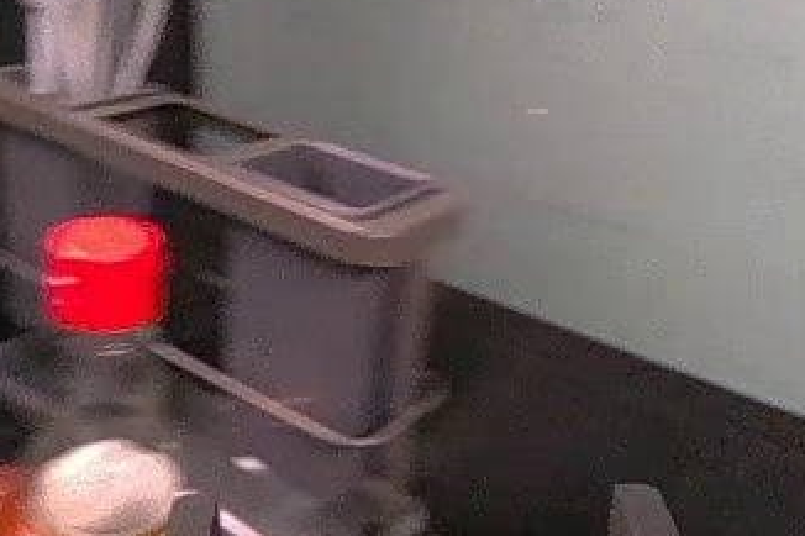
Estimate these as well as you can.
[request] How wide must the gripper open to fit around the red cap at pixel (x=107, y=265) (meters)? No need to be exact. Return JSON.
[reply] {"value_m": 0.03}
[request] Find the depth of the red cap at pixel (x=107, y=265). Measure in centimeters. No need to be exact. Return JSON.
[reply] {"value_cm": 25}
